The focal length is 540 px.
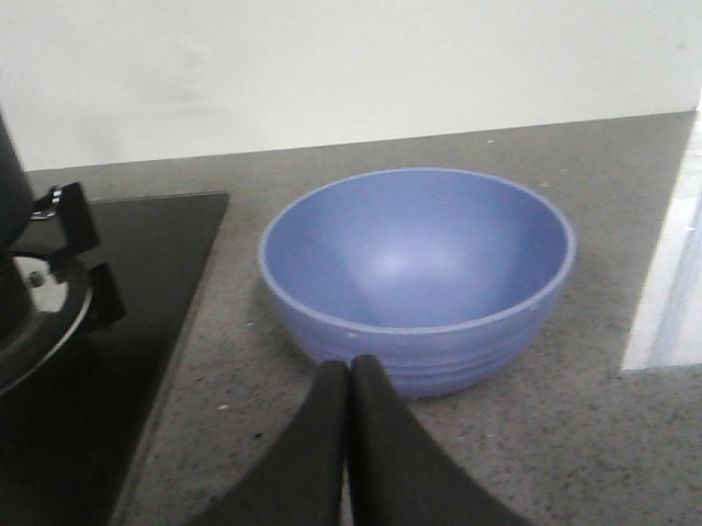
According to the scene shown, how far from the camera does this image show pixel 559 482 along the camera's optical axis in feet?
0.738

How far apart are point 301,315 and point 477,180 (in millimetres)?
147

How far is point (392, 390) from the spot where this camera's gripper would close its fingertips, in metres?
0.022

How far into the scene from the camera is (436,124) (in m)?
0.594

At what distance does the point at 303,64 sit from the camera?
543 millimetres

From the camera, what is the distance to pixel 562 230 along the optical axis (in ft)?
0.833

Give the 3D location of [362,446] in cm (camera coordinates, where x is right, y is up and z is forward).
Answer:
(0.1, -3.1, 8.4)

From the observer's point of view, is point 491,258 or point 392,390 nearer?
point 392,390

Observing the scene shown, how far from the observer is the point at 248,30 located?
0.520 metres

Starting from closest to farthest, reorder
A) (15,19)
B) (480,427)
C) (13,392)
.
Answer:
(480,427)
(13,392)
(15,19)

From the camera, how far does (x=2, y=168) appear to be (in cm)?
28.9

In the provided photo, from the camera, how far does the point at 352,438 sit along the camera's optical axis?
0.093m

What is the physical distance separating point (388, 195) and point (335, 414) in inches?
9.76

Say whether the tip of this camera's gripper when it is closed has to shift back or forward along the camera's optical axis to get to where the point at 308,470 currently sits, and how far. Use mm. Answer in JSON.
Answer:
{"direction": "back", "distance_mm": 45}

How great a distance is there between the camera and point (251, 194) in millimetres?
482

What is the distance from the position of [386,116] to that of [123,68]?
0.875 feet

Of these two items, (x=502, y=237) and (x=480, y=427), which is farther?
(x=502, y=237)

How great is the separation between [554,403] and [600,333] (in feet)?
0.201

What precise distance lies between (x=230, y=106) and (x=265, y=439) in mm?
394

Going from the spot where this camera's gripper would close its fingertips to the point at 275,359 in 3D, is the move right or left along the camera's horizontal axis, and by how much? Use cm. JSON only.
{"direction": "left", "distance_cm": 4.5}

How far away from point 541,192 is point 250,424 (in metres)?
0.305

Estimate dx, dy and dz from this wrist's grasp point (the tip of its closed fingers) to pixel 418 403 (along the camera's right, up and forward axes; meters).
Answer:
(0.031, -0.043, 0.148)

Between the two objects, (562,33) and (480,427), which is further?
(562,33)

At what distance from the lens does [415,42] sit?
54.6cm

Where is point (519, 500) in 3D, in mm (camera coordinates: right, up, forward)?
(67, -101, 220)

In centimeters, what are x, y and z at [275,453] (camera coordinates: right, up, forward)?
(-1.1, -2.9, 7.7)

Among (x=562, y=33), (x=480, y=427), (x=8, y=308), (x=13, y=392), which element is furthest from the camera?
(x=562, y=33)
